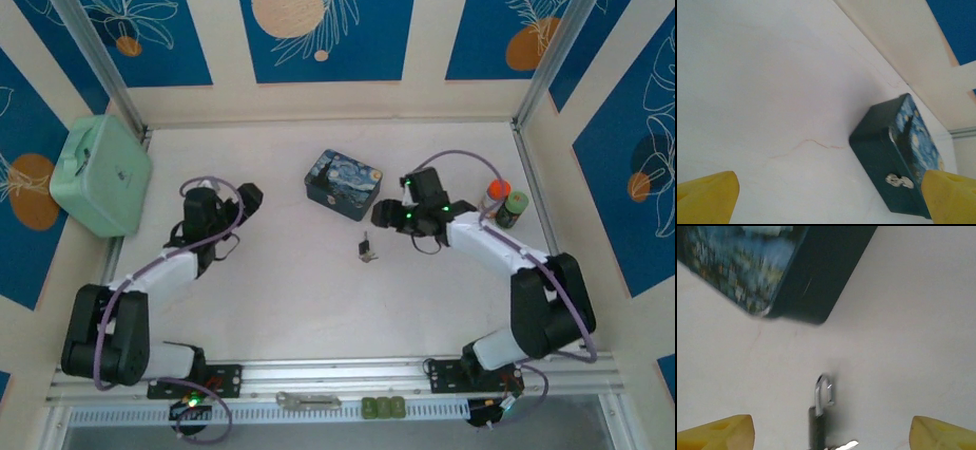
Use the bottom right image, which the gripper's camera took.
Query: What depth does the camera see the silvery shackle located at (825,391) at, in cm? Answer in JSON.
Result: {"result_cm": 20}
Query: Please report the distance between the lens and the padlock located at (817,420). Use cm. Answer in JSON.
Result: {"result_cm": 19}
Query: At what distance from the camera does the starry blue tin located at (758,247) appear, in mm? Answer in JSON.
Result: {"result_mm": 145}
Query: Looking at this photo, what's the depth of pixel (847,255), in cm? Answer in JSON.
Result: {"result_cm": 17}
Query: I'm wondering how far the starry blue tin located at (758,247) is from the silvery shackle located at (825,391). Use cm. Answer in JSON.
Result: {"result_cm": 12}
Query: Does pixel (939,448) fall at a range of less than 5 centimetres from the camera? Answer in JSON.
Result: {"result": false}
